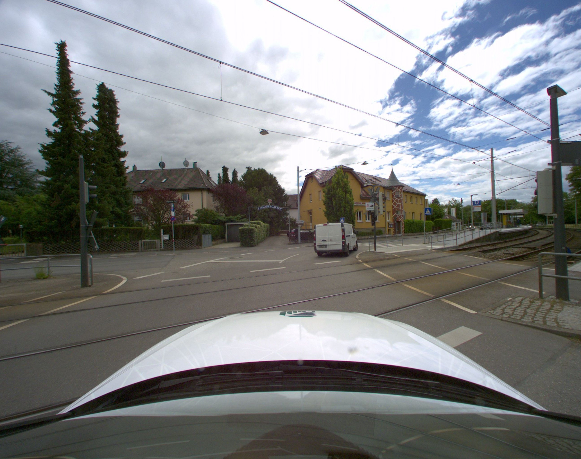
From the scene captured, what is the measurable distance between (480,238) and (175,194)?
103 feet

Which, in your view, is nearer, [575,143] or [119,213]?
[575,143]

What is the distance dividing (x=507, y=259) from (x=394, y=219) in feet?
85.8

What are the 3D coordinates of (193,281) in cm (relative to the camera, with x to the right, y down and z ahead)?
(-322, 168, 691)

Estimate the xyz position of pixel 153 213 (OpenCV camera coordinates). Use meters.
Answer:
(-14.26, -1.48, 22.03)

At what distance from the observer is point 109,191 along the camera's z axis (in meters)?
18.0

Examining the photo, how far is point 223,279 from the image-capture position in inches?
279

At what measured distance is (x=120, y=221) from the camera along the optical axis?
19.8m

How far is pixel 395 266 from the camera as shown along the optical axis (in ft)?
27.8

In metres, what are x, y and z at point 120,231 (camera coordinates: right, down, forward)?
(-14.38, 0.26, 17.99)

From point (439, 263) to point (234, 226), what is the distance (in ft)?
73.9

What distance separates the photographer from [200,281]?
273 inches

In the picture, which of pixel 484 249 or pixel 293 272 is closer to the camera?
pixel 293 272

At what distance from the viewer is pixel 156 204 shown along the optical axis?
75.7 feet

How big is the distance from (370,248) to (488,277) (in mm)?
10839

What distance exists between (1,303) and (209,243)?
56.4 feet

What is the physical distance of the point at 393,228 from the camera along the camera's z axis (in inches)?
1387

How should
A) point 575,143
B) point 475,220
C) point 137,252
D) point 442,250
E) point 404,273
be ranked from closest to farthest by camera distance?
point 575,143, point 404,273, point 442,250, point 137,252, point 475,220

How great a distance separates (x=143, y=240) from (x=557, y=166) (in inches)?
894

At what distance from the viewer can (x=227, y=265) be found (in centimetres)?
1042

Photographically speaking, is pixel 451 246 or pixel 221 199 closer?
pixel 451 246

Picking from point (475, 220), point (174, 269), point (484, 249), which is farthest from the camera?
point (475, 220)

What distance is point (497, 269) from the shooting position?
24.8ft
